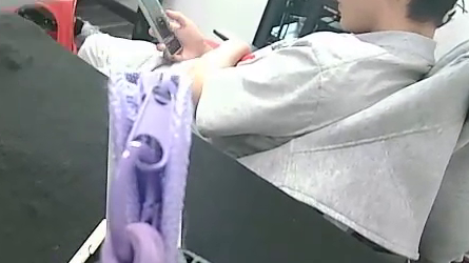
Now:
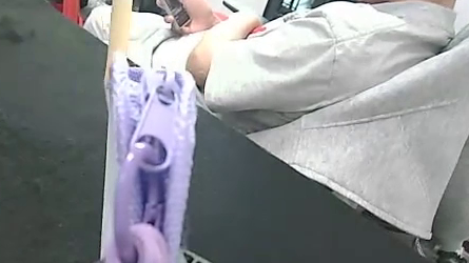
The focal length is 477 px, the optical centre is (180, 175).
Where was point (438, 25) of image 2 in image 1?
[419, 54]
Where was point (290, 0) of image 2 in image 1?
[278, 29]
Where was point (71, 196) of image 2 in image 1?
[66, 218]
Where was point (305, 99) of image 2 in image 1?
[293, 124]
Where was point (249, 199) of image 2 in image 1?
[240, 221]
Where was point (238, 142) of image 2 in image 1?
[229, 165]
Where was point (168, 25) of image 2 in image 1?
[160, 53]
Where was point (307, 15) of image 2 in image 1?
[293, 44]
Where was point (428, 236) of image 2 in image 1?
[416, 256]
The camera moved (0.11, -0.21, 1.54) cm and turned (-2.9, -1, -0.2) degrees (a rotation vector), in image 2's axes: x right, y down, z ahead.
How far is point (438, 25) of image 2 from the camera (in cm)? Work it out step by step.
Same point in image 1: (419, 54)
Lens distortion: small
Without the rotation = (419, 54) rotated by (2.9, 1, 0.2) degrees = (434, 28)
Shift in x = 434 - 438 = -4 px, too small to triangulate
Depth by eye ≈ 66.1 cm
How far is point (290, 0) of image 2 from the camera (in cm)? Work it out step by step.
Same point in image 1: (278, 29)
Lens distortion: small
Without the rotation = (278, 29) rotated by (2.9, 1, 0.2) degrees = (289, 2)
Shift in y = 2 - 0 = 2 px, too small to triangulate
Depth by eye ≈ 118.7 cm
